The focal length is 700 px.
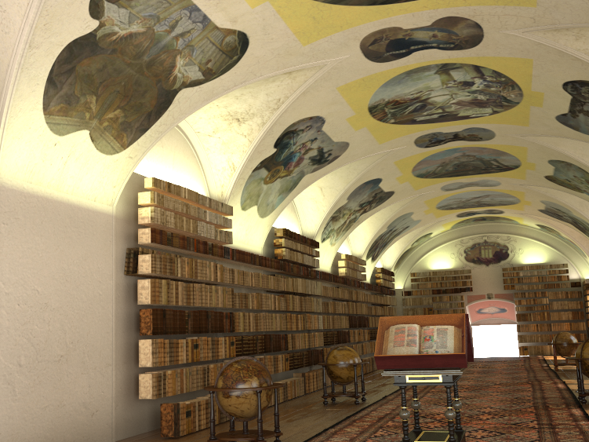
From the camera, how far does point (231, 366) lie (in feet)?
35.9

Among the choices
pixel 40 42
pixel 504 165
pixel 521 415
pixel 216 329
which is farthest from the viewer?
pixel 504 165

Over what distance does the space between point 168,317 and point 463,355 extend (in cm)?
595

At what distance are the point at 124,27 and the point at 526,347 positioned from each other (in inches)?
1267

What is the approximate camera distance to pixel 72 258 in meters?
11.4

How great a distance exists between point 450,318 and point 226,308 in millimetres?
7490

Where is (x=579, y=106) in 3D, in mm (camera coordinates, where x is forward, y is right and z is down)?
(16509, 6725, -2706)

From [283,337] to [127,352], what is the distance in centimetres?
730

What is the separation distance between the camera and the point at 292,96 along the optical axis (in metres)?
15.3

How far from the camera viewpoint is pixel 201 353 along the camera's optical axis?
47.4ft

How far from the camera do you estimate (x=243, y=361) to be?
36.2 ft

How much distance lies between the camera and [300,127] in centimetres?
1702

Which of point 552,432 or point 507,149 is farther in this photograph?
point 507,149

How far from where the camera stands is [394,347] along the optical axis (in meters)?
9.84

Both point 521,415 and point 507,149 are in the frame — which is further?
point 507,149

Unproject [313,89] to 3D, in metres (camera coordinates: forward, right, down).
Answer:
(15.40, 0.42, -2.90)

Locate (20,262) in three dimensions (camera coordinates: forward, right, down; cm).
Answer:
(1016, -402, 61)

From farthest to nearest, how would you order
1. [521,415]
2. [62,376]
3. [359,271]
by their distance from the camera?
1. [359,271]
2. [521,415]
3. [62,376]

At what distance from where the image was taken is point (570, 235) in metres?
36.2

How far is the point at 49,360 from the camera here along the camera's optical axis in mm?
10617

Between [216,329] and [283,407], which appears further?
[283,407]

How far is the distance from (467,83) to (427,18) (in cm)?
395

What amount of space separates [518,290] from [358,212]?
53.3ft
